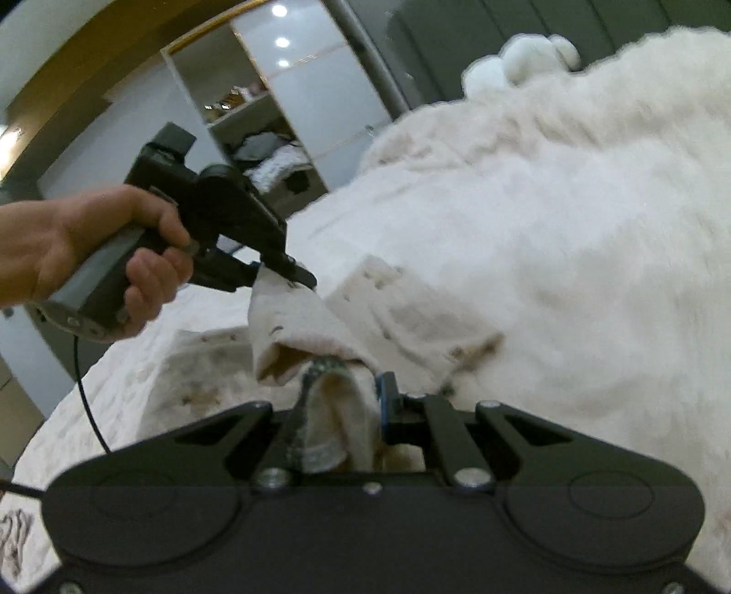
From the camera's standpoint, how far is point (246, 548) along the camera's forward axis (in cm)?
3.9

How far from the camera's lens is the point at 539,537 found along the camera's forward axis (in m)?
0.039

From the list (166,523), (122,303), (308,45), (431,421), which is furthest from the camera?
(308,45)

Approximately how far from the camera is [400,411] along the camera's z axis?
101mm

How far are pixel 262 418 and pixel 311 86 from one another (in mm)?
2655

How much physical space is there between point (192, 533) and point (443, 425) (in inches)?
2.47

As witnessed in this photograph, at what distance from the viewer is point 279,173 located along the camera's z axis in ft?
7.410

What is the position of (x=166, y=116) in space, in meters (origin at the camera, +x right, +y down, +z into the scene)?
(-1.711, -1.605, 2.096)

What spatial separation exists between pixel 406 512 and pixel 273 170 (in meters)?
2.567

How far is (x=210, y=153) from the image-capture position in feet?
7.520

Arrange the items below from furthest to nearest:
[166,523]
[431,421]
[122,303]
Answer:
1. [122,303]
2. [431,421]
3. [166,523]

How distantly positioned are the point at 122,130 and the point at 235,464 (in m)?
3.307

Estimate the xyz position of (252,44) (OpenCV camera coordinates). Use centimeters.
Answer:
(-92.0, -201.4, 187.1)

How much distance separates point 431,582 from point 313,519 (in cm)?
2.1

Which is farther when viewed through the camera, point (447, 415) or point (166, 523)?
point (447, 415)

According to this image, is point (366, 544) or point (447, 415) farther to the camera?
point (447, 415)

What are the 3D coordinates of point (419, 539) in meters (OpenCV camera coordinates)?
(0.007, 0.034, 0.043)

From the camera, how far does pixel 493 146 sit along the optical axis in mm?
605

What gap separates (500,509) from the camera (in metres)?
0.047

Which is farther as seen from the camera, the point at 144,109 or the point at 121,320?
the point at 144,109

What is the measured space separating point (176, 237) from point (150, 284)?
0.041 m

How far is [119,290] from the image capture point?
170 mm

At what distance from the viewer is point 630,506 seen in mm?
40
